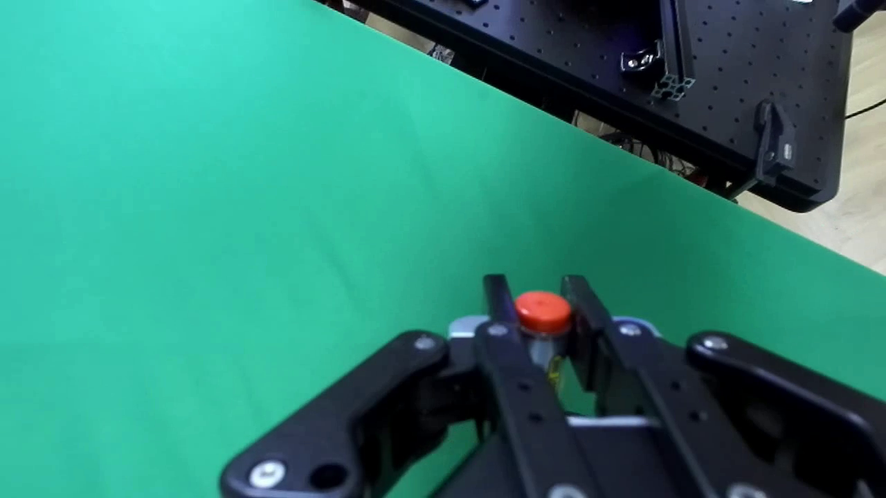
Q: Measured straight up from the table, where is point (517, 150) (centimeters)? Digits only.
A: 0.0
